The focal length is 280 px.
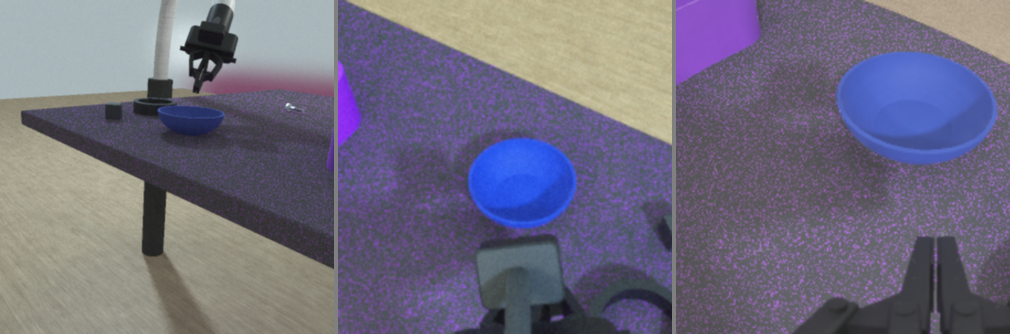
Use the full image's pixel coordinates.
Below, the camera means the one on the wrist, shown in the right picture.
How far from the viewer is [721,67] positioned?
0.303 m

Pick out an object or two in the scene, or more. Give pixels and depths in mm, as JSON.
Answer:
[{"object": "bowl", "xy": [916, 107], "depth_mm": 230}]

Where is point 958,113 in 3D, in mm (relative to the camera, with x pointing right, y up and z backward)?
(93, 44, -215)

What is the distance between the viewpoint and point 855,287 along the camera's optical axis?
5.94 inches

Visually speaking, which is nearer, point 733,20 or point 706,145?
point 706,145

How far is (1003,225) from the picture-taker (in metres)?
0.161

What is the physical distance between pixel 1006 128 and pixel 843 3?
0.326m

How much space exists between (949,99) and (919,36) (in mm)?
144

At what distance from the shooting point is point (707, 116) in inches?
9.87

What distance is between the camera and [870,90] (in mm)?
230

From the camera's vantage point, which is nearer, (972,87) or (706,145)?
(972,87)

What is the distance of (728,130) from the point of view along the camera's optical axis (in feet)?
0.776

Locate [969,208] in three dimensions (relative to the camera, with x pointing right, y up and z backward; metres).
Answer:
(0.082, -0.028, -0.172)

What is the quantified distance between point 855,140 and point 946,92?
90 millimetres

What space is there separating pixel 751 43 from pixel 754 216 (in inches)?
9.47

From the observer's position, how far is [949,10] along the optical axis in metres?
1.976

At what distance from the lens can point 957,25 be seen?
178.1 cm
